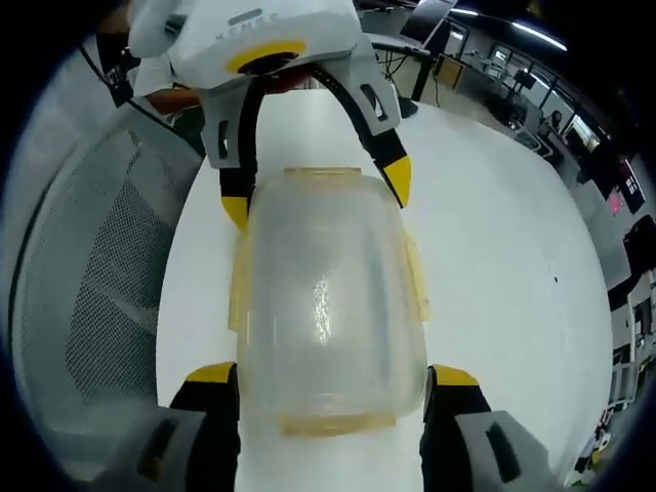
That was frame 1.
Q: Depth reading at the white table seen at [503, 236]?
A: The white table seen at [503, 236] sits about 24.8 centimeters away.
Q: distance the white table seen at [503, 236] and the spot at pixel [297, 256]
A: approx 30.4 centimeters
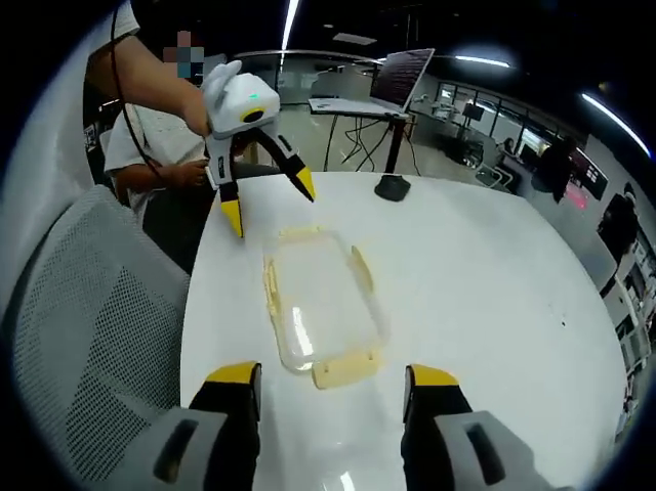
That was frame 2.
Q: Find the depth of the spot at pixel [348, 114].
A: It's 45.7 centimeters away.
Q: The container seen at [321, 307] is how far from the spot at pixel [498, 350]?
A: It's about 23.4 centimeters.
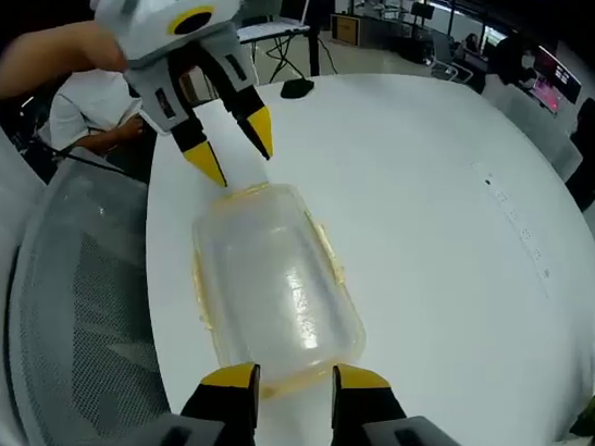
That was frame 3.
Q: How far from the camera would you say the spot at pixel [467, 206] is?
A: Estimated at 29.4 centimeters.
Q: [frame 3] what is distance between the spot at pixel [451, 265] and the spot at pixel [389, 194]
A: About 13.1 centimeters, straight-line.
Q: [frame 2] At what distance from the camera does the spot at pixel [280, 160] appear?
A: 25.6 centimeters, roughly.
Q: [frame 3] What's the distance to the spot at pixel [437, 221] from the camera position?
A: The camera is 28.0 centimeters from the spot at pixel [437, 221].
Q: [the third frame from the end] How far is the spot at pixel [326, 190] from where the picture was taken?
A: The depth is 16.7 centimeters.
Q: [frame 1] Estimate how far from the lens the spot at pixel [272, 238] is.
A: Looks like 15.0 centimeters.
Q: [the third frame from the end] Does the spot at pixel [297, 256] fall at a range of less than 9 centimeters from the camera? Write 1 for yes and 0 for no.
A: 0
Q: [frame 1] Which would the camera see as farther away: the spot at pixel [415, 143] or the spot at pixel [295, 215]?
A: The spot at pixel [415, 143], by depth.
